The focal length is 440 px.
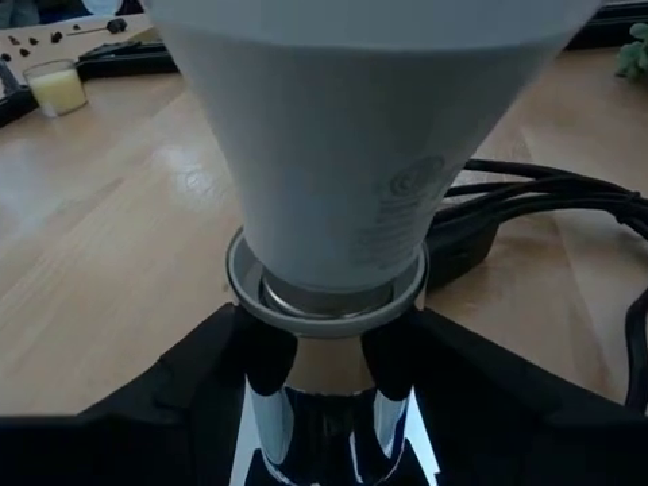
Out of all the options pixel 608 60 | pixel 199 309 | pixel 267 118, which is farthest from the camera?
pixel 608 60

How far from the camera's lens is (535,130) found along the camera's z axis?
308 mm

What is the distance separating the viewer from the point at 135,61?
1.670ft

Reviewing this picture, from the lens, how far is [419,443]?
0.123m

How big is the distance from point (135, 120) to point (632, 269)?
1.266ft

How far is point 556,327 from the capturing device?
167 millimetres

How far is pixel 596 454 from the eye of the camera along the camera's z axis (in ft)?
0.164

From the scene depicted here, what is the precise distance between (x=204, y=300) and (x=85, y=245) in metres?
0.094

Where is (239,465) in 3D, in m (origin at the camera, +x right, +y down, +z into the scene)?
(-0.025, 0.066, 0.128)

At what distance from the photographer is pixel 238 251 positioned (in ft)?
0.273

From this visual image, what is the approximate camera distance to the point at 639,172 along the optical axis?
0.829 feet

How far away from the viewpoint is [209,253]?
219 mm

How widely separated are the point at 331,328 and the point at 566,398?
36 mm

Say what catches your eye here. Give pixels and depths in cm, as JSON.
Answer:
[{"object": "socket", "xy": [326, 404], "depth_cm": 8.9}]

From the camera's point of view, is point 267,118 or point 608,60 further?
point 608,60

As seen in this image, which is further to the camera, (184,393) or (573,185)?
(573,185)

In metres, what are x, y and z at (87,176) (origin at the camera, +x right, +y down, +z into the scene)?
(-0.173, -0.049, 0.305)

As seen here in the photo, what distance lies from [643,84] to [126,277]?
404mm
